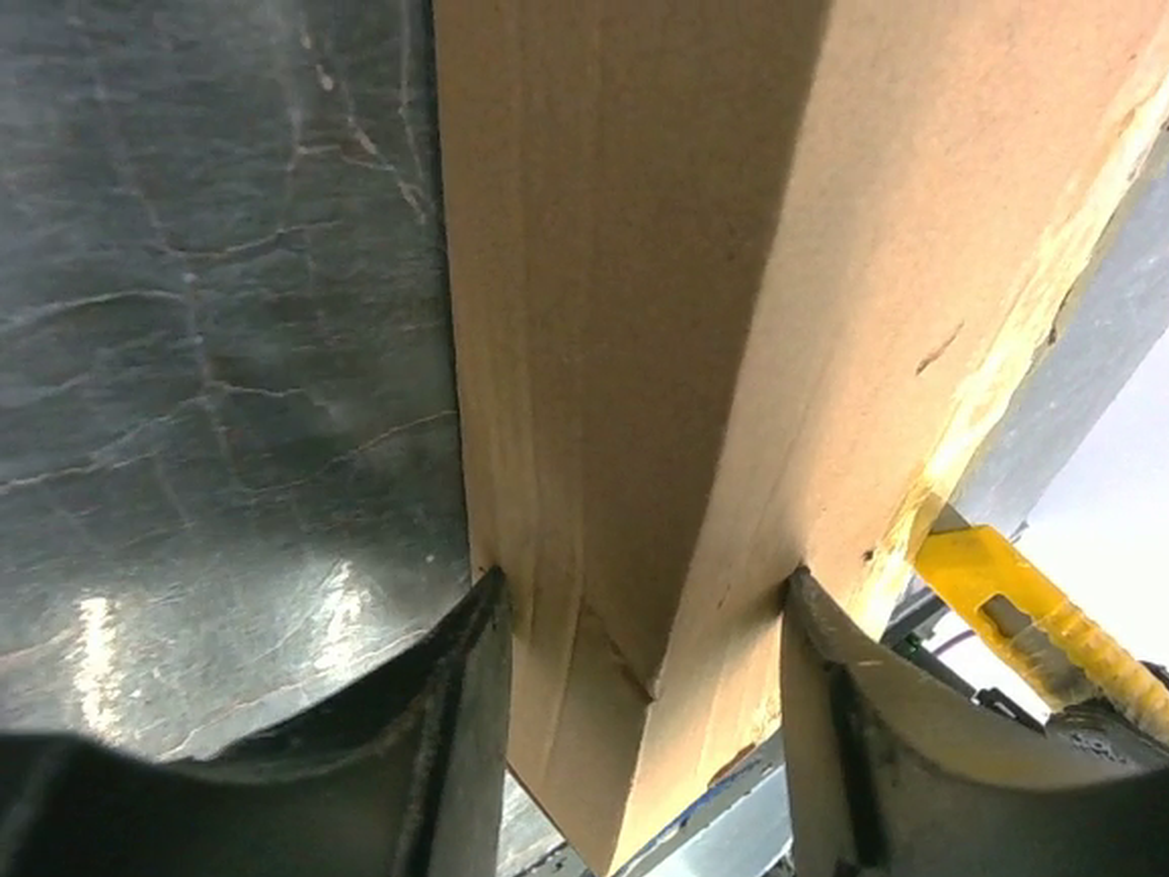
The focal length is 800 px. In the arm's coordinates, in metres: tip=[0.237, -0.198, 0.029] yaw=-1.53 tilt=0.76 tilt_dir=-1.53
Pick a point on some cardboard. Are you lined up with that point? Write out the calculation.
Cardboard: at (669, 264)
Spot straight below the gripper: (648, 591)
Gap right in the image ≈ -0.009 m (measured in the arm's xy plane; from this camera angle, the point appears right of the landing spot)
Gap up in the image ≈ 0.082 m
Image right, in the arm's axes = (cos(yaw), sin(yaw)) = (cos(-1.53), sin(-1.53)) = (0.041, -0.999)
Image up, in the arm's axes = (-sin(yaw), cos(yaw)) = (0.999, 0.041)
Move = gap right * image right + gap up * image up = -0.009 * (0.041, -0.999) + 0.082 * (0.999, 0.041) = (0.082, 0.012) m
Goal = tip + move = (0.237, -0.198) + (0.082, 0.012) = (0.319, -0.186) m
Length of the move = sqrt(0.082^2 + 0.012^2) = 0.083 m
Lined up (within 0.02 m)? 0.083 >= 0.02, so no
